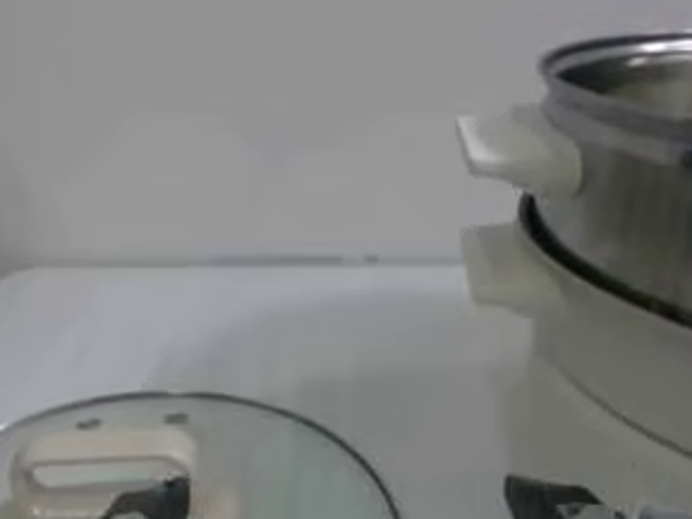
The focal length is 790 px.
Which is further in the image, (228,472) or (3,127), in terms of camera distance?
(3,127)

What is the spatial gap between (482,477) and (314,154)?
33.2 cm

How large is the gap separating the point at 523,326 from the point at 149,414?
0.29 m

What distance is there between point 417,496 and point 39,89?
459 millimetres

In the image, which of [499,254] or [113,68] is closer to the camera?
[499,254]

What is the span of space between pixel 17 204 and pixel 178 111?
0.551ft

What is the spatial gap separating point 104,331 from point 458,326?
269 millimetres

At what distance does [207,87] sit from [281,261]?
0.16m

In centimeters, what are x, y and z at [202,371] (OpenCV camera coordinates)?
(-10.0, 7.8, 53.5)

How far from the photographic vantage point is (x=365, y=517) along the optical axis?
0.40 m

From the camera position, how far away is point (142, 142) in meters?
0.67

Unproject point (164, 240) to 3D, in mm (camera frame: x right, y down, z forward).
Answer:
(-163, -16, 696)

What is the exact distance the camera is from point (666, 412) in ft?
1.02

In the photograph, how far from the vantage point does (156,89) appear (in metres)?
0.65

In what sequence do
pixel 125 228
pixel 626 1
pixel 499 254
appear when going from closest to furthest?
1. pixel 499 254
2. pixel 626 1
3. pixel 125 228

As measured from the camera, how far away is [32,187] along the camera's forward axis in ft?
2.22

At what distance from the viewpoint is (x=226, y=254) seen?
2.301 feet

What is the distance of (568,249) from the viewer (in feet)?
1.13

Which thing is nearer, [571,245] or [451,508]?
[571,245]

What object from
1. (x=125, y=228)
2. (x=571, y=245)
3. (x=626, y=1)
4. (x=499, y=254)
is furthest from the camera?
(x=125, y=228)

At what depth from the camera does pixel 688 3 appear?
2.062ft

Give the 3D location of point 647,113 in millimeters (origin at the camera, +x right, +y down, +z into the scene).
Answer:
(105, -51, 284)

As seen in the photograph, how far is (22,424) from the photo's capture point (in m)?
0.47
